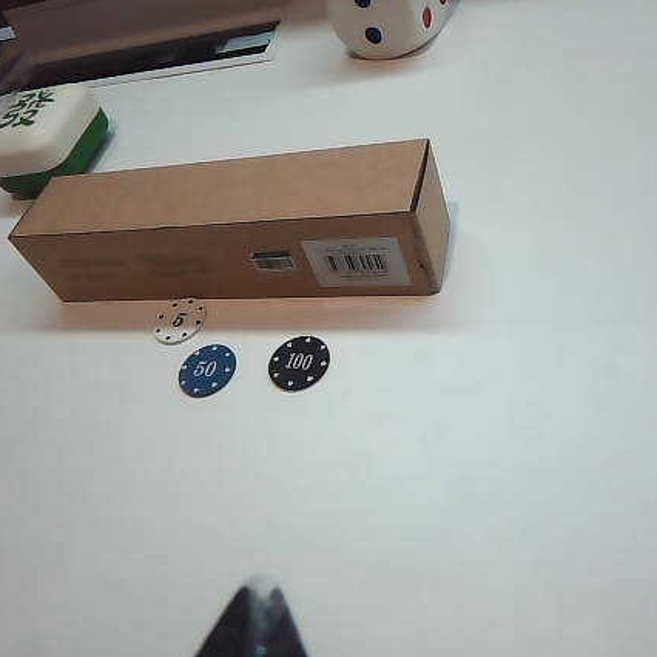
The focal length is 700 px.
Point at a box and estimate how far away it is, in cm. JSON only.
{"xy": [349, 219], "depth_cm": 39.1}
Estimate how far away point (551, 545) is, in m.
0.309
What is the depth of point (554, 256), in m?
0.411
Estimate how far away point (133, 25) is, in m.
0.796
